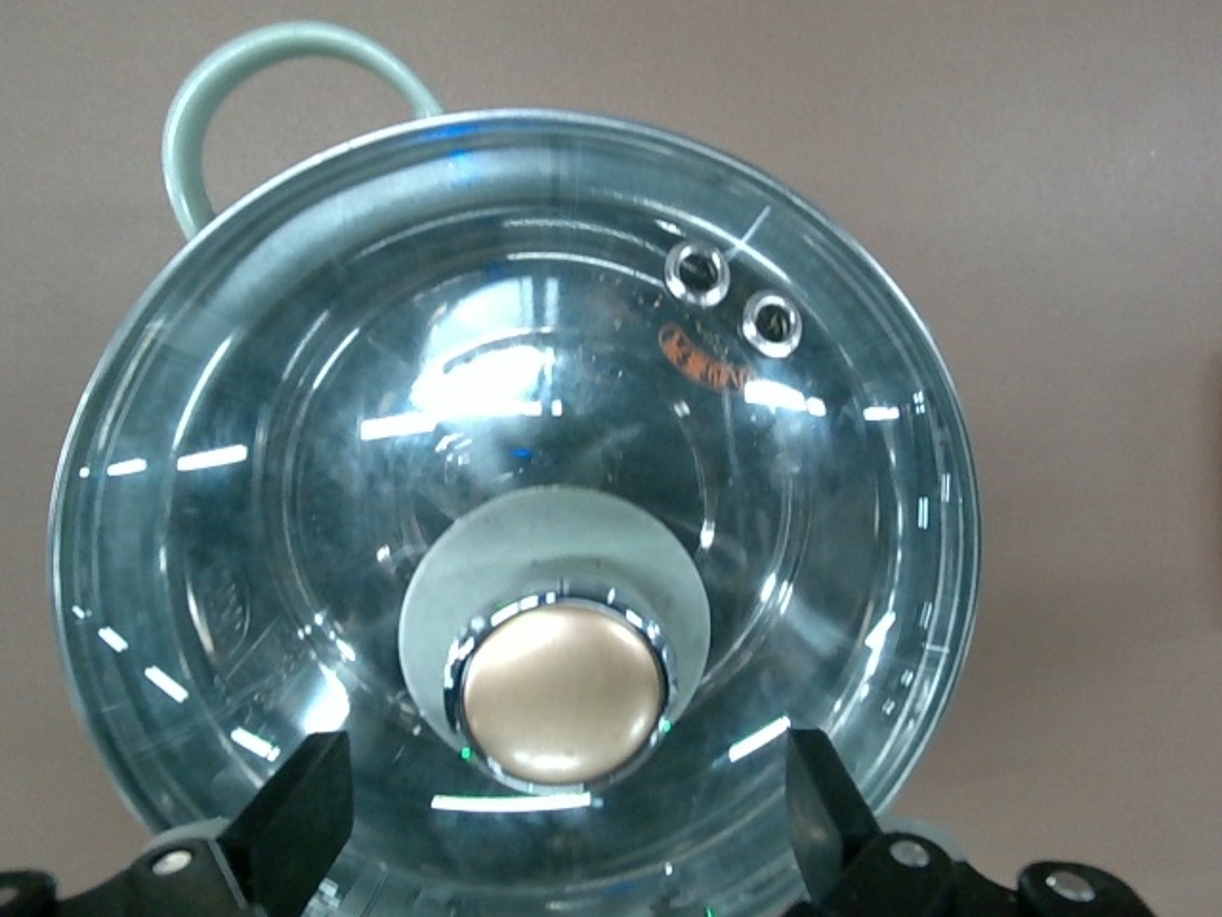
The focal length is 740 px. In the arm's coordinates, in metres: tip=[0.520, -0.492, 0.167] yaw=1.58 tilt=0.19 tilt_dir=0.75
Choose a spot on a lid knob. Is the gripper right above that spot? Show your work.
Lid knob: at (558, 690)
Going straight down, the gripper lands at: (570, 746)
Error right in the picture ~ -0.003 m
Error up in the picture ~ 0.021 m
Picture right, in the arm's axes = (cos(yaw), sin(yaw)) = (cos(1.58), sin(1.58)) = (-0.009, 1.000)
Picture up, in the arm's axes = (-sin(yaw), cos(yaw)) = (-1.000, -0.009)
Move = error right * picture right + error up * picture up = -0.003 * (-0.009, 1.000) + 0.021 * (-1.000, -0.009) = (-0.021, -0.003) m
New position = tip + move = (0.520, -0.492) + (-0.021, -0.003) = (0.499, -0.495) m
Distance to move = sqrt((-0.021)**2 + (-0.003)**2) = 0.021 m
Lined up (within 0.02 m)? 0.021 >= 0.02, so no
